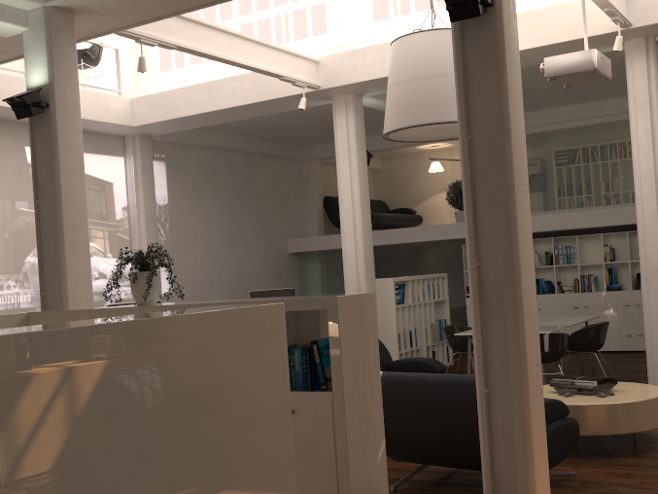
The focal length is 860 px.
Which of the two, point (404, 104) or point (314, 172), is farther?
point (314, 172)

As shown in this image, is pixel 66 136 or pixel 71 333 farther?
pixel 66 136

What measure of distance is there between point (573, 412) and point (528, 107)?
438 inches

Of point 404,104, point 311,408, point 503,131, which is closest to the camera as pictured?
point 311,408

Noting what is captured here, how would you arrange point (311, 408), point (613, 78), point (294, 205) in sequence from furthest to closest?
point (294, 205)
point (613, 78)
point (311, 408)

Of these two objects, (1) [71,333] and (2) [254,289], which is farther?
(2) [254,289]

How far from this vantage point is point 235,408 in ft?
15.5

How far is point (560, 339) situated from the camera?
40.2ft

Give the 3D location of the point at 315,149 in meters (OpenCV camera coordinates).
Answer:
(-0.35, -2.50, 22.15)

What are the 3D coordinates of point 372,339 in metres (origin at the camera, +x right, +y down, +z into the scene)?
(0.31, 0.66, 6.12)

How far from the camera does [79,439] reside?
3.75 m

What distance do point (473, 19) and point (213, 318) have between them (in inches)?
129

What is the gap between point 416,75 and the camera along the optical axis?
979 cm

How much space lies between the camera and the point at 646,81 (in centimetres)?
1185

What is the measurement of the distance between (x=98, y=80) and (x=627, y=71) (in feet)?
31.6

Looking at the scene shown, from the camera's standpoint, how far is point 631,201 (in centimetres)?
1832

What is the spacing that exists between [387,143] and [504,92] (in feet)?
48.4

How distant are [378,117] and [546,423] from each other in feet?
38.9

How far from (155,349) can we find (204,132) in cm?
1471

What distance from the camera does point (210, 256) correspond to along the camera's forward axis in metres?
18.9

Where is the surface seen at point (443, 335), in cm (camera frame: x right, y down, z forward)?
(221, 171, 1655)

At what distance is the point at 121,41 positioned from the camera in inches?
672

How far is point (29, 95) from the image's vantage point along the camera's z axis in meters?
8.69
